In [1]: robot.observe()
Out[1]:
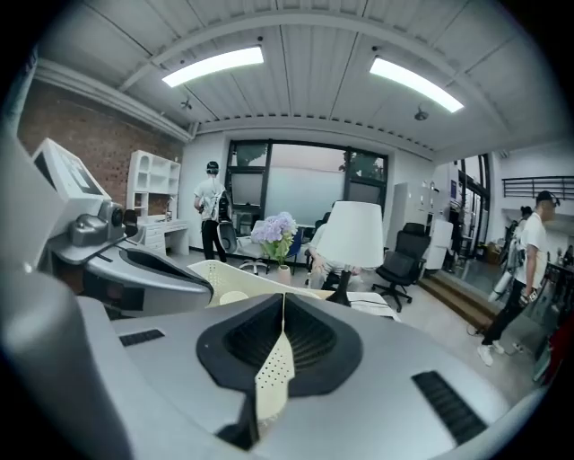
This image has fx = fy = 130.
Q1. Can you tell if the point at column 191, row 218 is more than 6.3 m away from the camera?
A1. No

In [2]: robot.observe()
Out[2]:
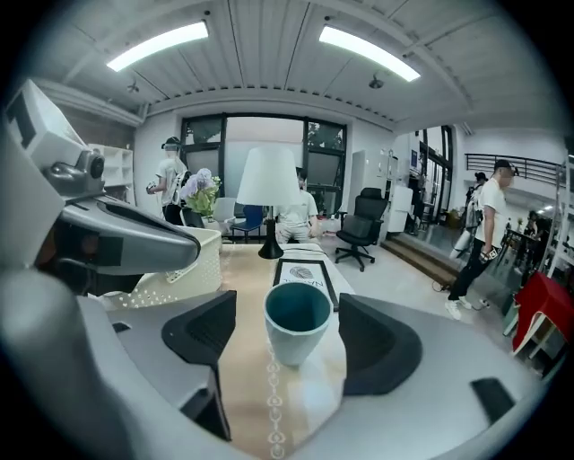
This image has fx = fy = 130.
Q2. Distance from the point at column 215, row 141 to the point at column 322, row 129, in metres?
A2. 2.25

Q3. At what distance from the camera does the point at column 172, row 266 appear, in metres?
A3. 0.08

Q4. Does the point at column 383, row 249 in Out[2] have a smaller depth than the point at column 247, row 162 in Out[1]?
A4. Yes

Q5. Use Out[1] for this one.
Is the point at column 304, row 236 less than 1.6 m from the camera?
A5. No

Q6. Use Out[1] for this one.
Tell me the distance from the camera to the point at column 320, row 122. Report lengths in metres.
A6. 2.14

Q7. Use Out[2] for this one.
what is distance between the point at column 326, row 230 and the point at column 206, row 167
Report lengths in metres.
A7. 2.76

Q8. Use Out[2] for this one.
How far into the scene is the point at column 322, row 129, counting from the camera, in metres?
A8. 2.48

